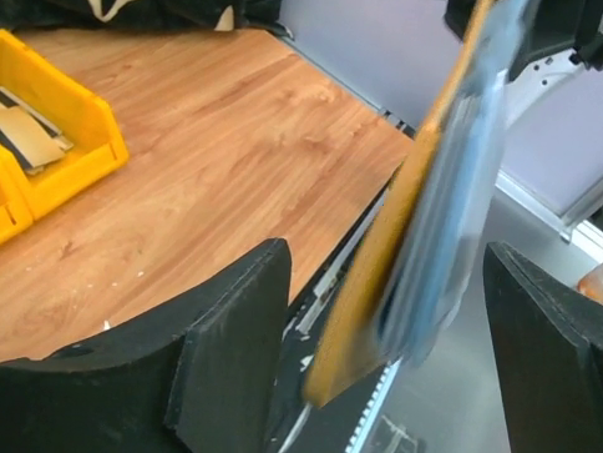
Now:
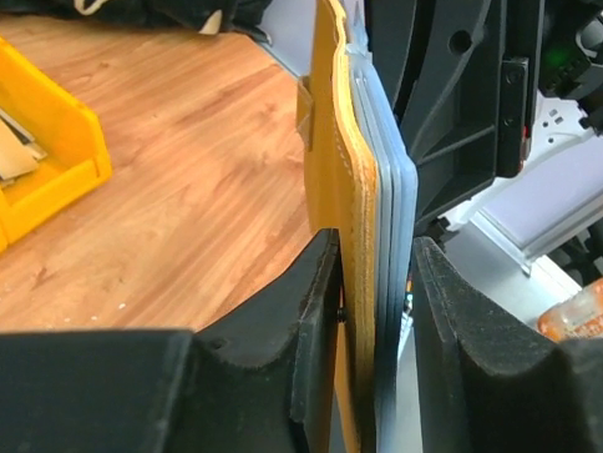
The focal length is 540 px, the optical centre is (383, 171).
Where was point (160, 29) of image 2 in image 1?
[178, 30]
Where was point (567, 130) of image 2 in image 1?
[559, 69]
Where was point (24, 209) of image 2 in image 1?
[46, 188]
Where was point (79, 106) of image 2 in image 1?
[92, 97]
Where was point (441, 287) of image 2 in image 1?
on the gripper
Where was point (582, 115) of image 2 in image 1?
[572, 52]
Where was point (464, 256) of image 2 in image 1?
[498, 226]
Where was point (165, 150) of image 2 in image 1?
[183, 137]
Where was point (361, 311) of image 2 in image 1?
moved
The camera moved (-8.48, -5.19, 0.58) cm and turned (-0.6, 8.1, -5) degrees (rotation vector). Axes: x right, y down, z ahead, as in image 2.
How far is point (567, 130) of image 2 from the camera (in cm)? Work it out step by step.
Same point in image 1: (559, 69)
Lens distortion: small
Without the rotation = (559, 69) rotated by (0.6, -8.1, 5) degrees = (486, 79)
Parallax in x = 486 - 567 = -81 px
Pixels from centre = 486 - 383 = 103 px
Depth = (focal length * move right - pixels from centre * move ahead) / parallax = (540 * (-8.48) - 103 * 0.58) / (-81) = (-4579.2 - 59.74) / (-81) = -4638.94 / (-81) = 57.3 cm
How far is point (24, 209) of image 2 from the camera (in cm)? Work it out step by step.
Same point in image 1: (46, 188)
Lens distortion: small
Without the rotation = (46, 188) rotated by (0.6, -8.1, 5) degrees = (-71, 148)
Parallax in x = -71 - 24 = -95 px
Pixels from centre = -71 - 383 = -454 px
Depth = (focal length * move right - pixels from centre * move ahead) / parallax = (540 * (-8.48) - (-454) * 0.58) / (-95) = (-4579.2 - (-263.32)) / (-95) = -4315.88 / (-95) = 45.4 cm
